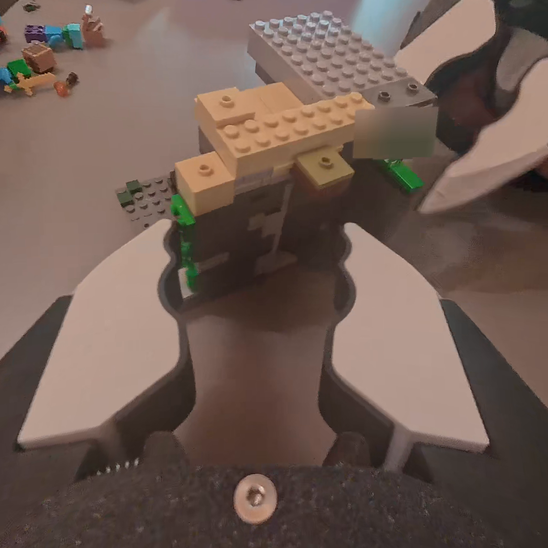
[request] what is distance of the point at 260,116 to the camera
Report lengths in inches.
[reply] 5.3
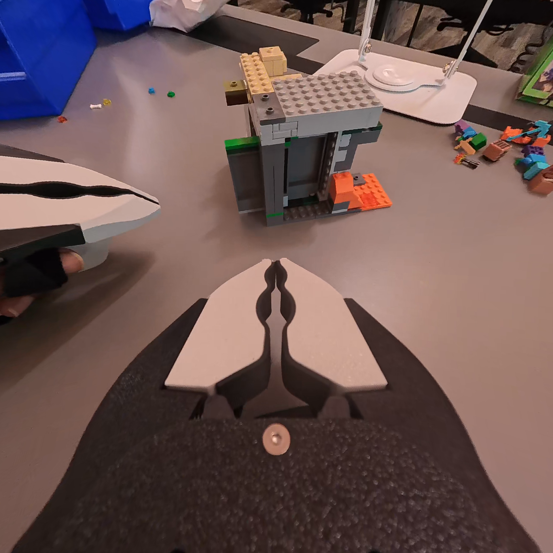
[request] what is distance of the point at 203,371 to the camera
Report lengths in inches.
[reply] 2.6
